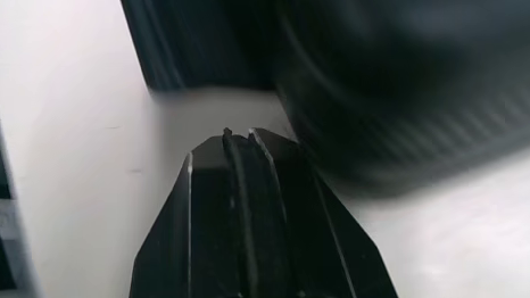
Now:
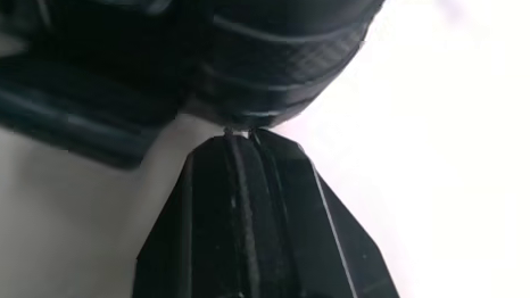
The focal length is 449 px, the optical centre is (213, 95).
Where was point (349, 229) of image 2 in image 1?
on the gripper
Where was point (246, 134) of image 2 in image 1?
on the gripper
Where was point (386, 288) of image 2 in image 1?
on the gripper
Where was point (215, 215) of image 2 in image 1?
on the gripper
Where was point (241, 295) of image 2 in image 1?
on the gripper
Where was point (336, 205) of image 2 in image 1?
on the gripper
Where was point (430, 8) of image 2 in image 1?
out of view
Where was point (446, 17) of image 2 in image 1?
out of view
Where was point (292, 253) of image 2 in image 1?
on the gripper
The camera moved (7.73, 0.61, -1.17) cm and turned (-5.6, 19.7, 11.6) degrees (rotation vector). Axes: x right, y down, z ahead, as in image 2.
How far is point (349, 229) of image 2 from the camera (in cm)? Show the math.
In image 1: it moves with the camera, so can't triangulate
Depth by eye ≈ 6.3 cm
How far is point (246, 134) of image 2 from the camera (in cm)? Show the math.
In image 1: it moves with the camera, so can't triangulate
Depth by eye ≈ 8.1 cm
